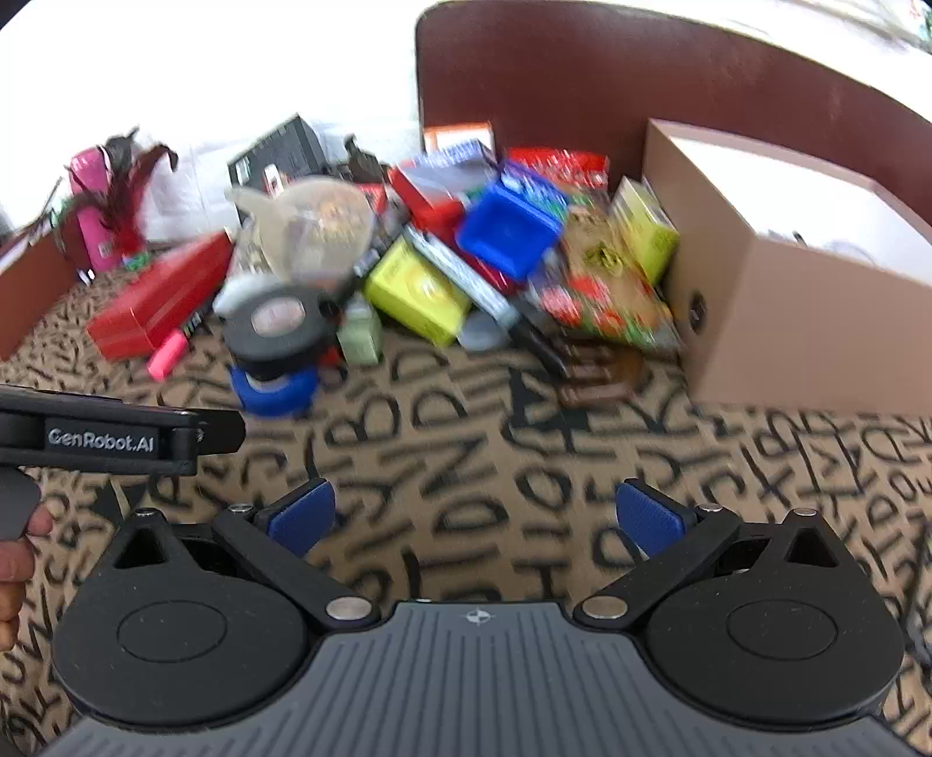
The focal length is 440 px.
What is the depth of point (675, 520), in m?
0.090
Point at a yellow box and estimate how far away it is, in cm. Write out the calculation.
Pixel: (406, 287)
Edge pixels: (378, 264), (458, 331)
Size in the image = √((458 − 378)² + (331 − 264)²) = 104 px
Actual size ≈ 7.1 cm
Distance = focal length × actual size / size in the image = 440 × 7.1 / 104 = 30.0 cm
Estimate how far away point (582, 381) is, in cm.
25.5
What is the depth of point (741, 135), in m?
0.342
